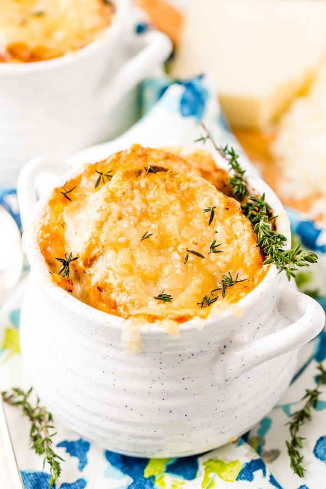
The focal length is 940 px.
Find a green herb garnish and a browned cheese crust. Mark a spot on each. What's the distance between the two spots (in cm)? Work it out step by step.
Green herb garnish: at (263, 219), depth ≈ 37.5 cm
Browned cheese crust: at (159, 254), depth ≈ 36.4 cm
Gap in the image plane ≈ 4.3 cm
Depth gap = 37.5 - 36.4 = 1.1 cm
Total distance = √(gap in the image plane² + depth gap²) = √(4.3² + 1.1²) = 4.4 cm
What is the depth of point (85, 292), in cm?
35.9
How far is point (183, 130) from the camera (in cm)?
52.4
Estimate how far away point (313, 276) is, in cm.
46.2
